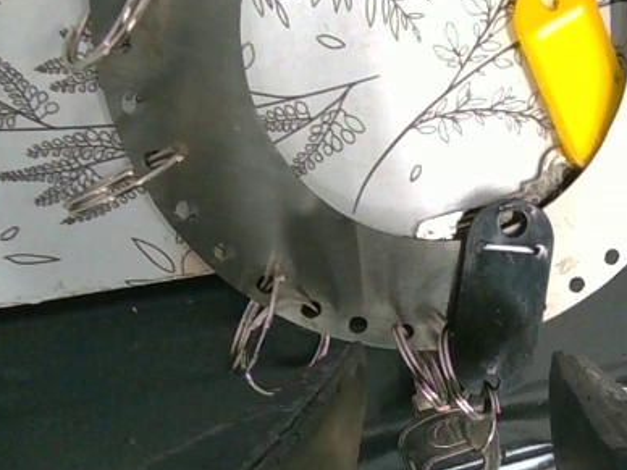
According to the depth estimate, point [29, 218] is 6.0 inches from the camera.
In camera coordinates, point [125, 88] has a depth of 5.8 inches.
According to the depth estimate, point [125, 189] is 6.0 inches from the camera.
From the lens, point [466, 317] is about 6.3 inches away.
